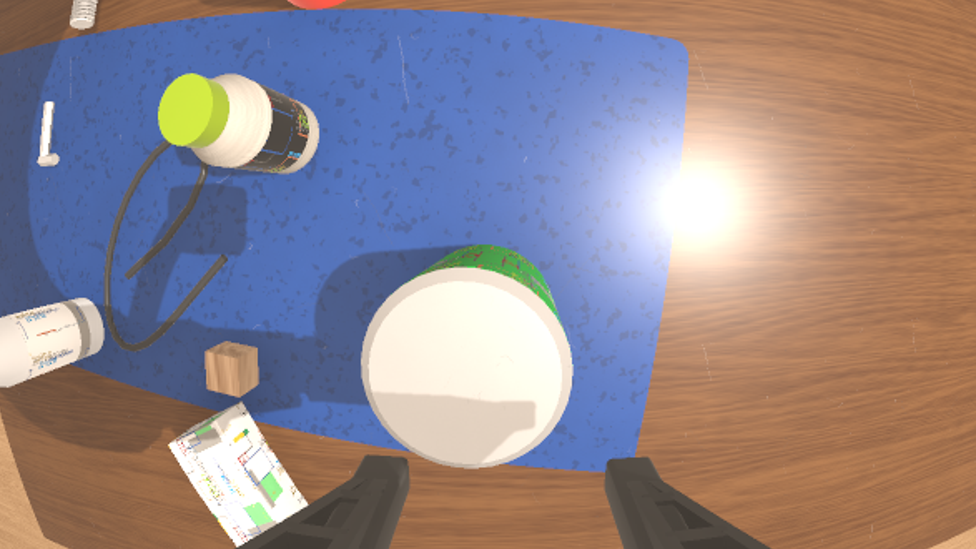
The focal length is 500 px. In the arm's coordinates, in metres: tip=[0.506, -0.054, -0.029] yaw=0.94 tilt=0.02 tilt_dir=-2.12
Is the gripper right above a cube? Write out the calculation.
Cube: at (231, 368)
Where the gripper would land: (511, 399)
Offset right in the picture ≈ -0.163 m
Offset up in the picture ≈ -0.028 m (measured parallel to the ground, though from here the point appears above the landing spot)
Picture right, in the arm's axes = (cos(yaw), sin(yaw)) = (cos(0.94), sin(0.94)) = (0.590, 0.808)
Picture up, in the arm's axes = (-sin(yaw), cos(yaw)) = (-0.808, 0.590)
Move = offset right × picture right + offset up × picture up = -0.163 × (0.590, 0.808) + (-0.028) × (-0.808, 0.590) = (-0.074, -0.148) m
Target = tip + move = (0.506, -0.054) + (-0.074, -0.148) = (0.432, -0.202) m
Length of the move = √((-0.074)² + (-0.148)²) = 0.165 m
Lined up (within 0.02 m)? 0.165 ≥ 0.02, so no
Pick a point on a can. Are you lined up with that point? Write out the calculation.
Can: at (469, 360)
Where the gripper would land: (511, 399)
Offset right in the picture ≈ -0.014 m
Offset up in the picture ≈ 0.014 m
Picture right, in the arm's axes = (cos(yaw), sin(yaw)) = (cos(0.94), sin(0.94)) = (0.590, 0.808)
Picture up, in the arm's axes = (-sin(yaw), cos(yaw)) = (-0.808, 0.590)
Move = offset right × picture right + offset up × picture up = -0.014 × (0.590, 0.808) + 0.014 × (-0.808, 0.590) = (-0.020, -0.003) m
Target = tip + move = (0.506, -0.054) + (-0.020, -0.003) = (0.486, -0.057) m
Length of the move = √((-0.020)² + (-0.003)²) = 0.02022 m
Lined up (within 0.02 m)? 0.02022 ≥ 0.02, so no
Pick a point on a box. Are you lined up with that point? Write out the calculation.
Box: at (236, 473)
Where the gripper would land: (511, 399)
Offset right in the picture ≈ -0.165 m
Offset up in the picture ≈ -0.092 m
Picture right, in the arm's axes = (cos(yaw), sin(yaw)) = (cos(0.94), sin(0.94)) = (0.590, 0.808)
Picture up, in the arm's axes = (-sin(yaw), cos(yaw)) = (-0.808, 0.590)
Move = offset right × picture right + offset up × picture up = -0.165 × (0.590, 0.808) + (-0.092) × (-0.808, 0.590) = (-0.023, -0.188) m
Target = tip + move = (0.506, -0.054) + (-0.023, -0.188) = (0.483, -0.242) m
Length of the move = √((-0.023)² + (-0.188)²) = 0.189 m
Lined up (within 0.02 m)? 0.189 ≥ 0.02, so no
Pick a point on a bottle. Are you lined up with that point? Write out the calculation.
Bottle: at (238, 123)
Where the gripper would land: (511, 399)
Offset right in the picture ≈ -0.118 m
Offset up in the picture ≈ 0.101 m
Picture right, in the arm's axes = (cos(yaw), sin(yaw)) = (cos(0.94), sin(0.94)) = (0.590, 0.808)
Picture up, in the arm's axes = (-sin(yaw), cos(yaw)) = (-0.808, 0.590)
Move = offset right × picture right + offset up × picture up = -0.118 × (0.590, 0.808) + 0.101 × (-0.808, 0.590) = (-0.151, -0.036) m
Target = tip + move = (0.506, -0.054) + (-0.151, -0.036) = (0.355, -0.090) m
Length of the move = √((-0.151)² + (-0.036)²) = 0.155 m
Lined up (within 0.02 m)? 0.155 ≥ 0.02, so no
